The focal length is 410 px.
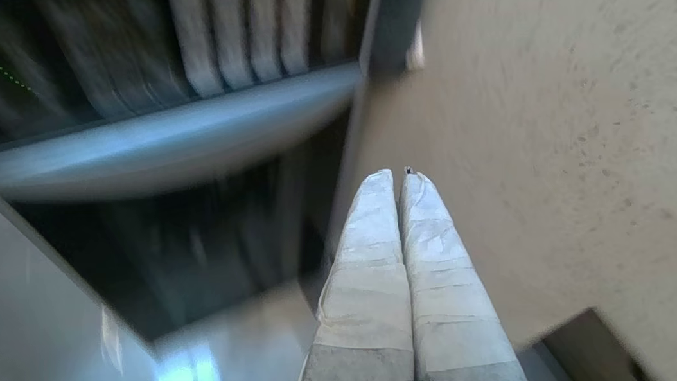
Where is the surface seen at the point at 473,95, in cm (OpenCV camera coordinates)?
(8.6, -6.0, 26.2)

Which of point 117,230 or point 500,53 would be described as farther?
point 117,230

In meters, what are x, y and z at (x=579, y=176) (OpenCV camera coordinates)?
(0.130, -0.008, 0.217)

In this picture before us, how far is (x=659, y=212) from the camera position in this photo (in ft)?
0.624

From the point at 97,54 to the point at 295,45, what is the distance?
0.113 metres

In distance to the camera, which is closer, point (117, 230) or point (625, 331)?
point (625, 331)

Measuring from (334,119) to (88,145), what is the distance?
0.597 feet

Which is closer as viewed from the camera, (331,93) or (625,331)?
(625,331)

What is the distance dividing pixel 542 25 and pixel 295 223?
0.313 m

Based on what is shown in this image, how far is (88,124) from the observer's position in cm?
24.1

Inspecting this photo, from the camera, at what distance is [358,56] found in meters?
0.307

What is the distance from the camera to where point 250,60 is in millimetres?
263

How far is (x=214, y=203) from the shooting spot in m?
0.356

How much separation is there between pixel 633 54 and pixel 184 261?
373 mm

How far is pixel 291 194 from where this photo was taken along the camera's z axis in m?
0.408

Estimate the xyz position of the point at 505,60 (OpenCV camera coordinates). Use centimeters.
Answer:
(9.4, -7.3, 23.2)

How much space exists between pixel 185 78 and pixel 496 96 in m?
0.185

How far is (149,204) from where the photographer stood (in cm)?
31.6

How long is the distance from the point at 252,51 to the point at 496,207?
189 mm

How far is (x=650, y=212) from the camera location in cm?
19.3

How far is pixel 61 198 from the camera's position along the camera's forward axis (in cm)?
26.7
